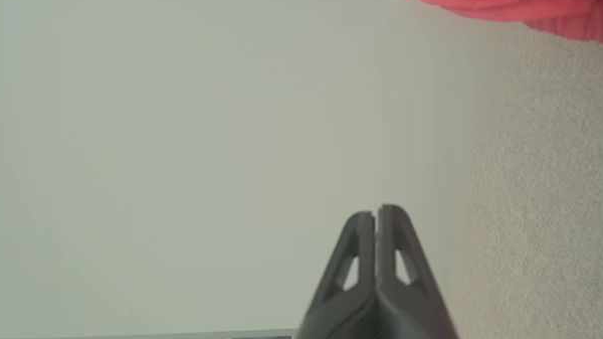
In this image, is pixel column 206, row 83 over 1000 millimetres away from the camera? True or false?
False.

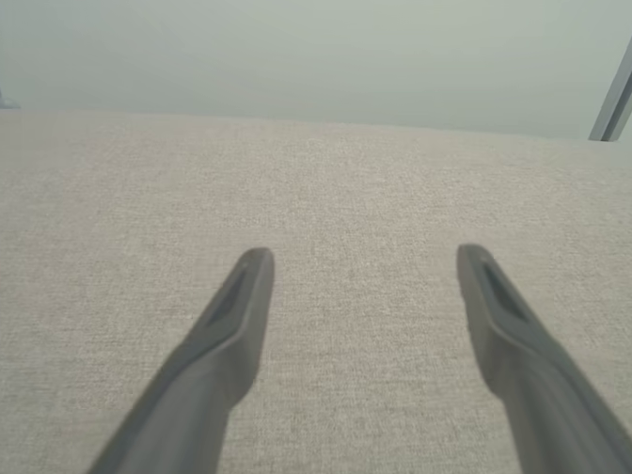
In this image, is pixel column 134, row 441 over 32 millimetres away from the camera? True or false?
True.

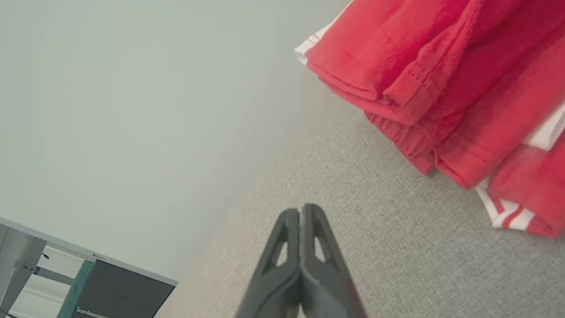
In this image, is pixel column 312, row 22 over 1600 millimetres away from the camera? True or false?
False.

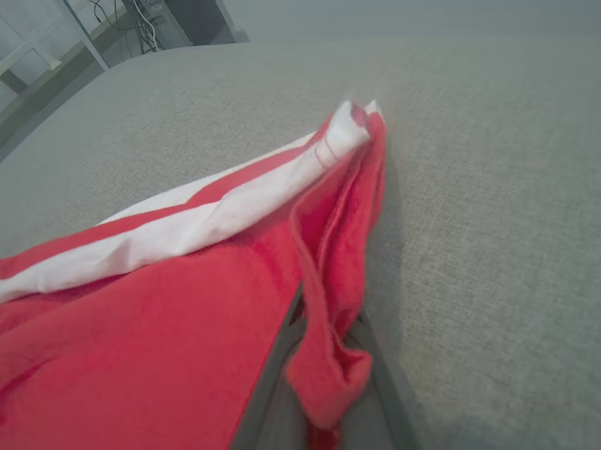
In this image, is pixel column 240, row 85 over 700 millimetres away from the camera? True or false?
False.

